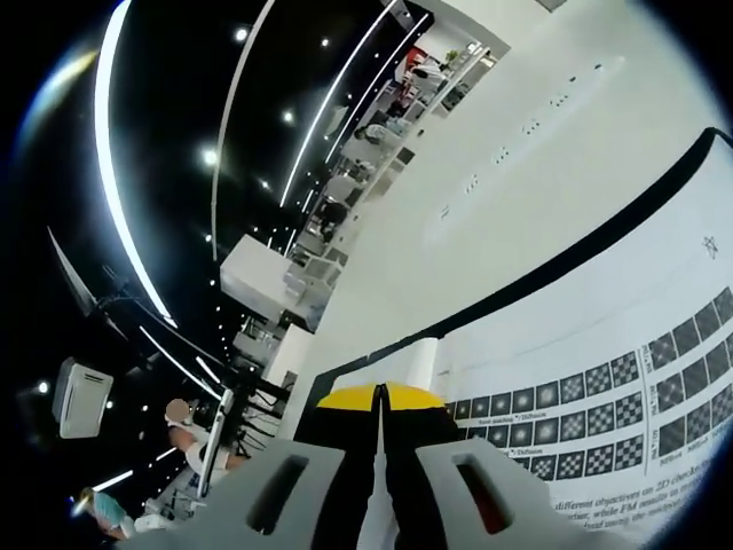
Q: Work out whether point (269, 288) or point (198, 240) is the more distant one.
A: point (269, 288)
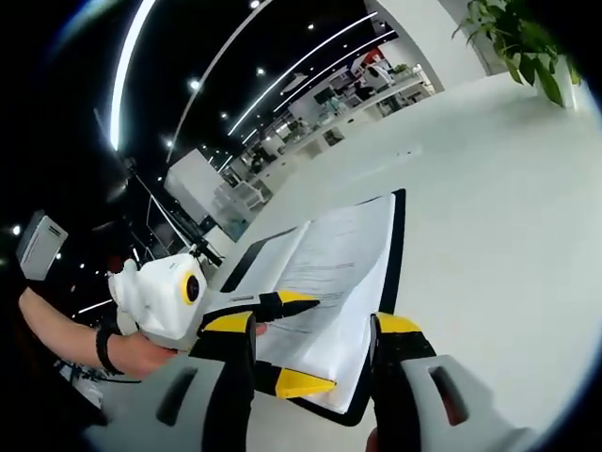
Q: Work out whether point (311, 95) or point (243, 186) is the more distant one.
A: point (311, 95)
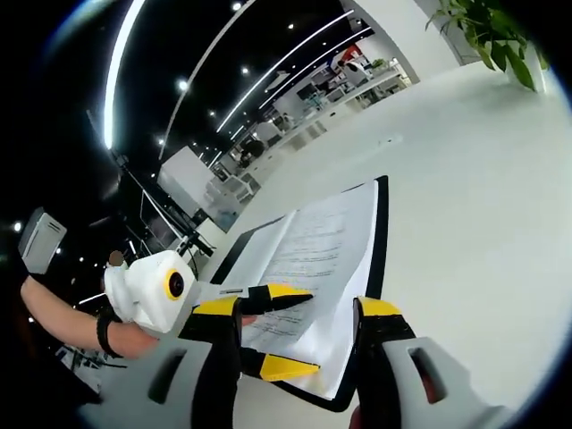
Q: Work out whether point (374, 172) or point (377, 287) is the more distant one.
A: point (374, 172)
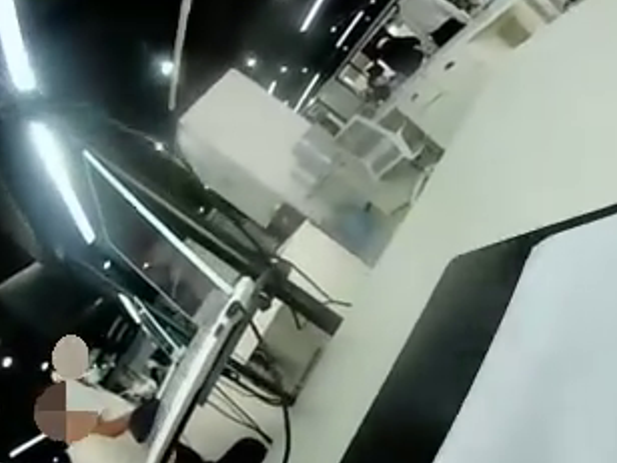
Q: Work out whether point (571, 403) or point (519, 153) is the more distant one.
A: point (519, 153)
